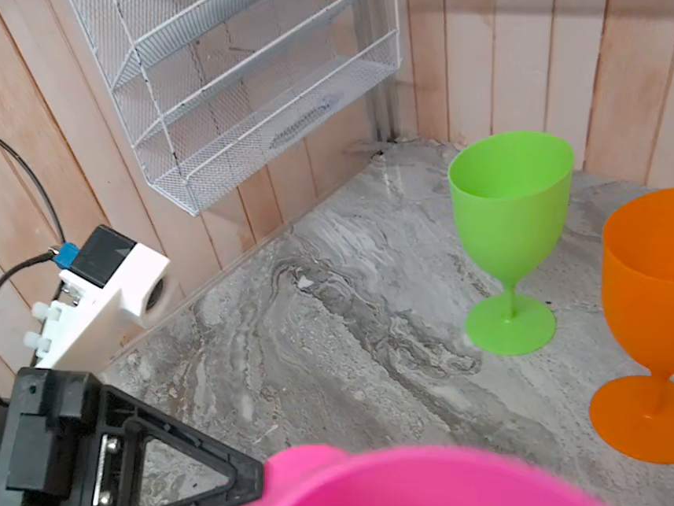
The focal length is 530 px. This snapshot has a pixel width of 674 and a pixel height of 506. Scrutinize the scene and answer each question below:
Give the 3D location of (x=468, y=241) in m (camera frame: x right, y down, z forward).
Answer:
(0.098, -0.006, 0.464)

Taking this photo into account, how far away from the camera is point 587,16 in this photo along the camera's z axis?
2.149ft

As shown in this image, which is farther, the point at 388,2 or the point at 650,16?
the point at 388,2

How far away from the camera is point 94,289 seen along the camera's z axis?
238 mm

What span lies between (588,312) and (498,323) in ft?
0.245

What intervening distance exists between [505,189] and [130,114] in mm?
391

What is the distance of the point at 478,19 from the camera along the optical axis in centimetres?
73.6

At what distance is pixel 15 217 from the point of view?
54.8 cm

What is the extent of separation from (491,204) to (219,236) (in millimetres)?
438

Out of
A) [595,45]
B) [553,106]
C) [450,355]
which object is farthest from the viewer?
[553,106]

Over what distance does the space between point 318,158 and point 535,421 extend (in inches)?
19.88

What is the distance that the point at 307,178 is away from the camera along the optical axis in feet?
2.778

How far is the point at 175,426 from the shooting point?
0.709 ft

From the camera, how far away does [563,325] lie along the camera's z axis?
0.537m

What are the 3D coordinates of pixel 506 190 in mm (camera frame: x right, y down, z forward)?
(133, -45, 498)

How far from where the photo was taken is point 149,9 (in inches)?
22.03

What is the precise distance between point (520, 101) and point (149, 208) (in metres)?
0.479

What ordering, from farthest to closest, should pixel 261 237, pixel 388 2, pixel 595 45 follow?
pixel 261 237 > pixel 388 2 > pixel 595 45

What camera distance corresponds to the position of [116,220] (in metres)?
0.639

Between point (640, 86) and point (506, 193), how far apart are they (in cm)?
24.7

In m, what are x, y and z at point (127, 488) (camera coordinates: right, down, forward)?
(-0.091, 0.097, 0.209)

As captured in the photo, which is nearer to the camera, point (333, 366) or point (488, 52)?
point (333, 366)

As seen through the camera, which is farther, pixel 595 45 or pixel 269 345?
pixel 595 45
